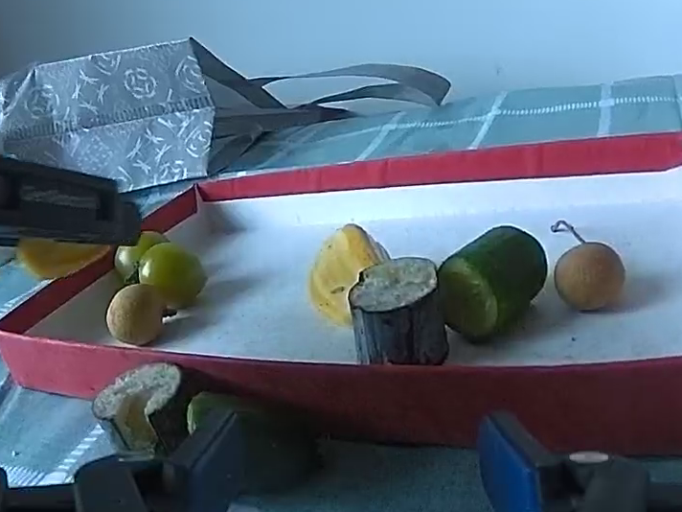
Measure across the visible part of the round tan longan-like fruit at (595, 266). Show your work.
Actual size ≈ 2.8 cm
Endpoints: (553, 266), (625, 266)
Size in pixels = 625 − 553 = 72 px
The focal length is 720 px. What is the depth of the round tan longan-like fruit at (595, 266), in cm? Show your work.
Distance = focal length × actual size / size in pixels = 720 × 2.8 / 72 = 28.0 cm
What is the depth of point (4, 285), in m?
0.478
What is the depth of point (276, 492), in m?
0.218
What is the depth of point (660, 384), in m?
0.173
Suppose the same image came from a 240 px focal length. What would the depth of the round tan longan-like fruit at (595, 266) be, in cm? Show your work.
Distance = focal length × actual size / size in pixels = 240 × 2.8 / 72 = 9.3 cm
